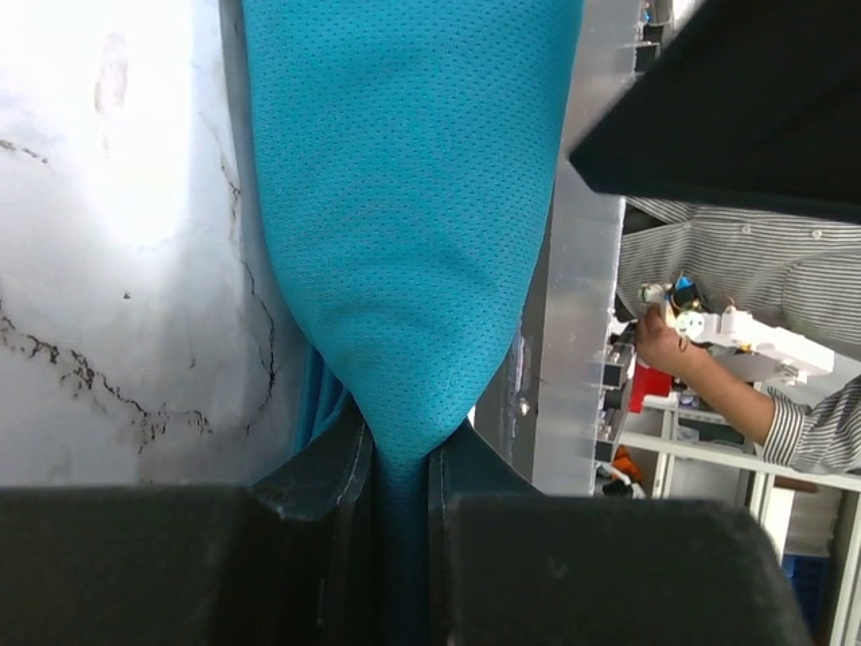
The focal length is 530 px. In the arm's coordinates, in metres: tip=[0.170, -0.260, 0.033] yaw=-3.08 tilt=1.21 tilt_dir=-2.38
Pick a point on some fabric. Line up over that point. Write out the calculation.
Fabric: at (408, 115)
Spot straight below the gripper: (348, 385)
Offset right in the image ≈ -0.034 m (as if seen from straight overhead; perspective puts the point's pixel right of the landing spot)
Offset up in the image ≈ 0.068 m
Image right, in the arm's axes = (cos(yaw), sin(yaw)) = (cos(-3.08), sin(-3.08)) = (-0.998, -0.062)
Image up, in the arm's axes = (-sin(yaw), cos(yaw)) = (0.062, -0.998)
Move = offset right × image right + offset up × image up = -0.034 × (-0.998, -0.062) + 0.068 × (0.062, -0.998) = (0.038, -0.066) m
Target = tip + move = (0.170, -0.260) + (0.038, -0.066) = (0.208, -0.326) m
Distance to move = √(0.038² + (-0.066)²) = 0.076 m
Lined up to begin with (within 0.02 m)? 0.076 ≥ 0.02, so no
